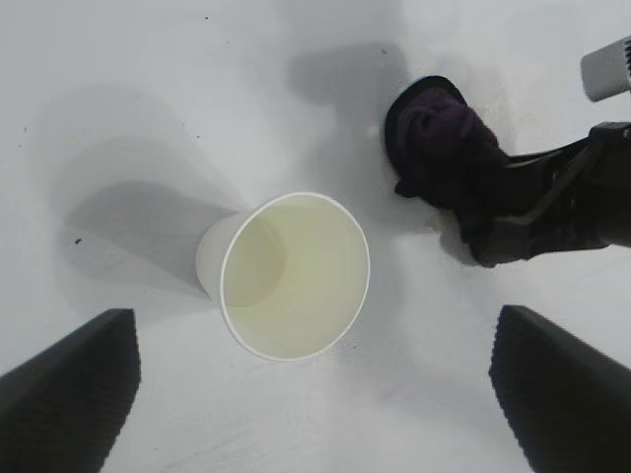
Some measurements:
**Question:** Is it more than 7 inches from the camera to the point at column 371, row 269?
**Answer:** yes

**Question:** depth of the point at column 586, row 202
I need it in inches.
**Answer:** 9.5 inches

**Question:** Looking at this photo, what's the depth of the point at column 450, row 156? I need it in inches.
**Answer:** 11.6 inches

